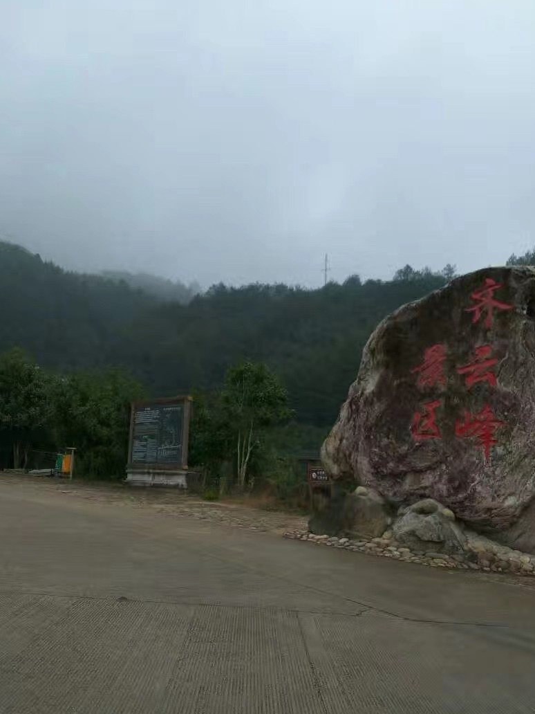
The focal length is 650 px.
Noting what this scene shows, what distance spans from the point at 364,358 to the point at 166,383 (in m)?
40.9

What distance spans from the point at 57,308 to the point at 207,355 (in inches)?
881

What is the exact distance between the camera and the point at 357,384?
11.4 metres

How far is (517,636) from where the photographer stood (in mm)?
5215

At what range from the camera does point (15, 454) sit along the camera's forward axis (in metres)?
32.0

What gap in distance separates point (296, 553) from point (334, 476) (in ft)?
9.34

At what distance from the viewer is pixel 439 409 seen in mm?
9825

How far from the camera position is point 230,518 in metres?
13.1

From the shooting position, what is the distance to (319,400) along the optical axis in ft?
141

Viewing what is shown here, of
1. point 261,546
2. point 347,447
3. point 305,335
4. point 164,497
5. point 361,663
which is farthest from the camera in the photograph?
point 305,335

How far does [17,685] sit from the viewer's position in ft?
12.3

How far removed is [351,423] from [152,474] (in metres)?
11.1

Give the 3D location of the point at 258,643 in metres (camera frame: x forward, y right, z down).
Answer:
(4.70, -0.07, 2.12)

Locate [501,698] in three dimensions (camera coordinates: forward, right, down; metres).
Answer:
(3.89, 1.46, 2.12)

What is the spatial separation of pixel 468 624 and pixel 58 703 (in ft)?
11.9

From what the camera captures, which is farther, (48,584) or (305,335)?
(305,335)

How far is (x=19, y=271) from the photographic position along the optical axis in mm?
71480

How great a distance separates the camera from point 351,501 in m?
10.4

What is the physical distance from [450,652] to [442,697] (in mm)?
902

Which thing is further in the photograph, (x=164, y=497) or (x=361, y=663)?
(x=164, y=497)

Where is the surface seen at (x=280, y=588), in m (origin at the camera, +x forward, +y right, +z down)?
(6.62, 0.13, 2.41)

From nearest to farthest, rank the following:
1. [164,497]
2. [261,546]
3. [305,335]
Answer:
[261,546]
[164,497]
[305,335]

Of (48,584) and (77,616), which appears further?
(48,584)
